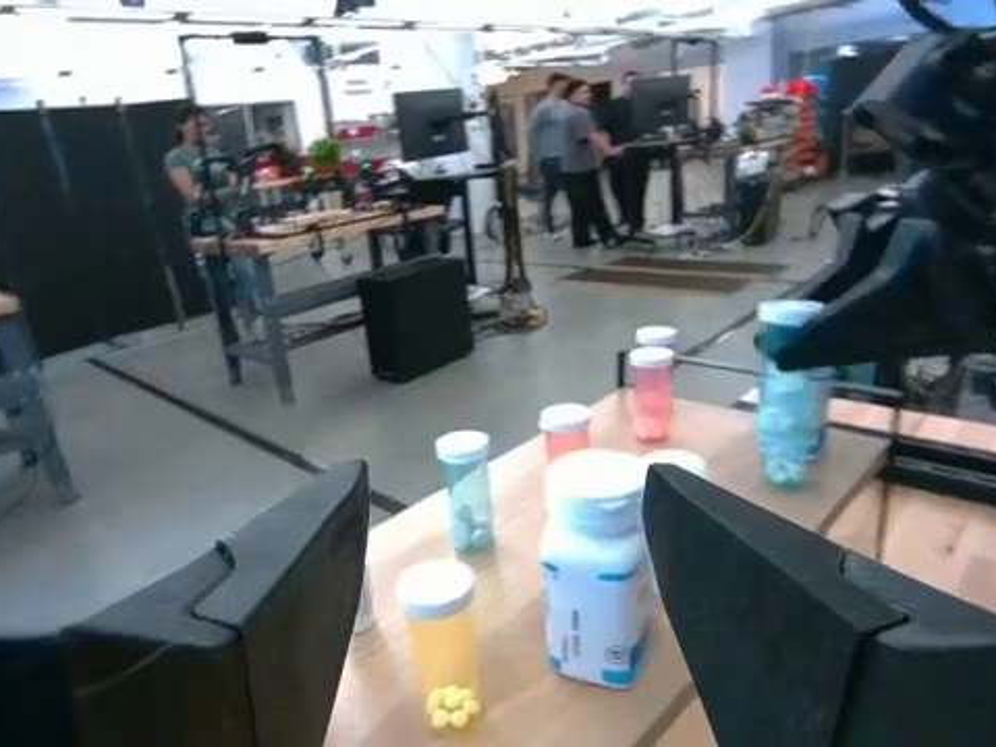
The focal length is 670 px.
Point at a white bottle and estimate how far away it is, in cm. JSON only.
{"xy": [594, 546], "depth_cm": 24.3}
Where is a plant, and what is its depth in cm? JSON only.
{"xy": [326, 152], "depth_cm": 379.5}
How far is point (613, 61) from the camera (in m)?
5.258
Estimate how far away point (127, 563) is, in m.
2.162
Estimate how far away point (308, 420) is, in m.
3.152
